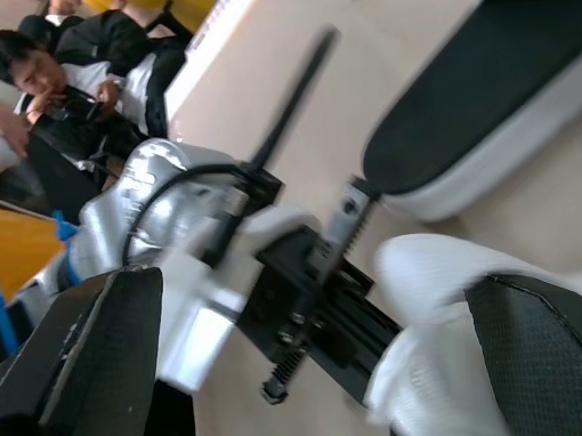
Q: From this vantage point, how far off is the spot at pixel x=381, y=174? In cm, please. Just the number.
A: 24.0
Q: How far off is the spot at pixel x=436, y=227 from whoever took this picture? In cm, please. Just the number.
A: 23.5
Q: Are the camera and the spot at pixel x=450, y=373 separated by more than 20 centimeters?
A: no
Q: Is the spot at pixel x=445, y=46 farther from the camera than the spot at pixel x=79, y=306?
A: yes
